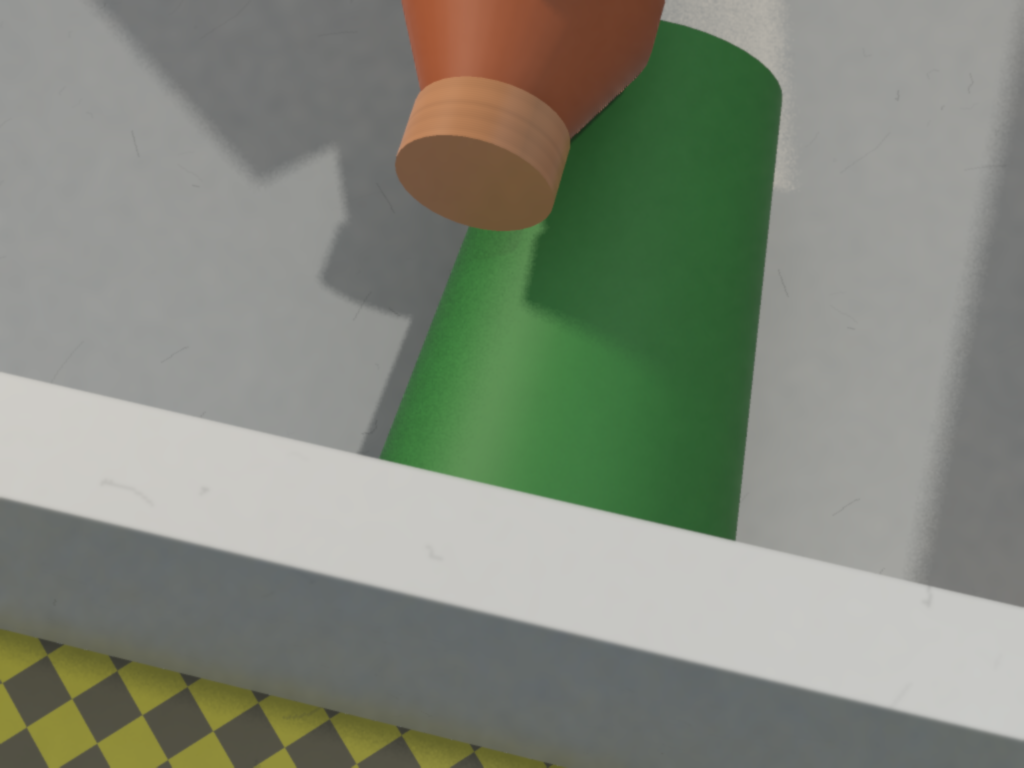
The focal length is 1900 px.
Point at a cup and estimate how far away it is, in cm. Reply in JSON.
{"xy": [617, 308], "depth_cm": 36.6}
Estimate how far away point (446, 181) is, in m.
0.349
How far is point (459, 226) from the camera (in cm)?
44.9
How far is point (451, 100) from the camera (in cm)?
34.0
